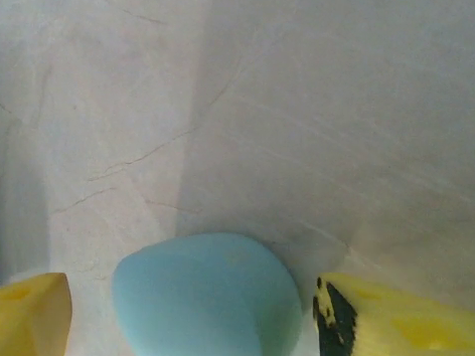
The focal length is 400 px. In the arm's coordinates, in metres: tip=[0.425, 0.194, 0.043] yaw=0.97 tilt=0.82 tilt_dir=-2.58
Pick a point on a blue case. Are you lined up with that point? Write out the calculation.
Blue case: pixel (208, 305)
Spot straight below the gripper: (202, 288)
Error right in the picture: about 0.001 m
Error up in the picture: about -0.004 m
Picture right, in the arm's axes = (cos(yaw), sin(yaw)) = (cos(0.97), sin(0.97)) = (0.565, 0.825)
Picture up, in the arm's axes = (-sin(yaw), cos(yaw)) = (-0.825, 0.565)
Move = error right * picture right + error up * picture up = 0.001 * (0.565, 0.825) + (-0.004) * (-0.825, 0.565) = (0.004, -0.001) m
Target = tip + move = (0.425, 0.194) + (0.004, -0.001) = (0.429, 0.193) m
Length of the move = sqrt(0.004^2 + (-0.001)^2) = 0.004 m
Lined up (within 0.02 m)? 0.004 < 0.02, so yes
